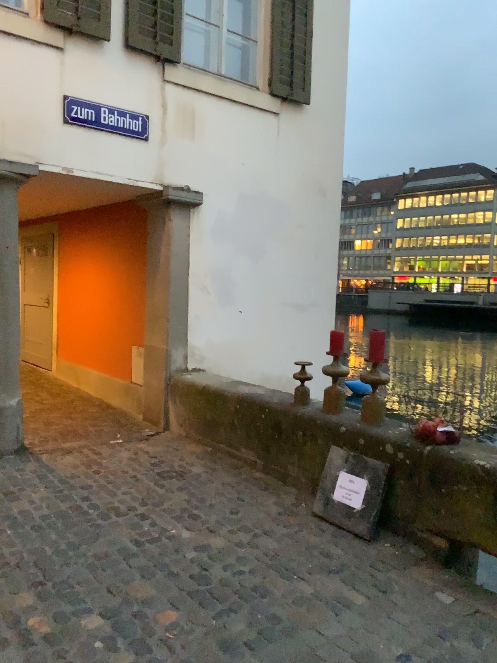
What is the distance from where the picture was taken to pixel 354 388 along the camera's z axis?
368 cm

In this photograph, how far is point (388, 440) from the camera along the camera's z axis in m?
3.34

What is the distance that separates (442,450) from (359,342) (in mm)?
888

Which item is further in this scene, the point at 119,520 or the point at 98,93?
the point at 98,93

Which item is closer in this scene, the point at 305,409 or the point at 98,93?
the point at 305,409

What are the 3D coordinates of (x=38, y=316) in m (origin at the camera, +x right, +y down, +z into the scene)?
(-1.71, -0.07, 4.52)

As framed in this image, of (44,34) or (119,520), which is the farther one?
(44,34)

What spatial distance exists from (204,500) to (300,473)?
2.34ft

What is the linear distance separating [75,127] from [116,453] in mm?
2636

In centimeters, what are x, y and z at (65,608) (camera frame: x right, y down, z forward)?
(-78, 121, 234)

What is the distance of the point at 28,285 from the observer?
4.41 meters

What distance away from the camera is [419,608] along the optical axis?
2541mm

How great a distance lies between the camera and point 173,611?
2371 millimetres

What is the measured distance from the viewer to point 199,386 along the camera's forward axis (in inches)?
189

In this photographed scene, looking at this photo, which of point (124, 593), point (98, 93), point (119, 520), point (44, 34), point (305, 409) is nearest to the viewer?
point (124, 593)

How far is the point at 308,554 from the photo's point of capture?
2973 mm

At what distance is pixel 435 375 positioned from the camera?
341 cm

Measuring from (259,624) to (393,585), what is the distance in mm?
791

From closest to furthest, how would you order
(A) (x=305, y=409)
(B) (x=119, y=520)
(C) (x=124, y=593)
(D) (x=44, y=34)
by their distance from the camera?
(C) (x=124, y=593)
(B) (x=119, y=520)
(A) (x=305, y=409)
(D) (x=44, y=34)

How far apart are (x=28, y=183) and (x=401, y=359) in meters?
3.03

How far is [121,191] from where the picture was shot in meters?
4.72

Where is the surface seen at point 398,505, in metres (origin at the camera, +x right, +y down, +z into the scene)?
(0.89, 1.06, 3.22)

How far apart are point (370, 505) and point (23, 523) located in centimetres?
201
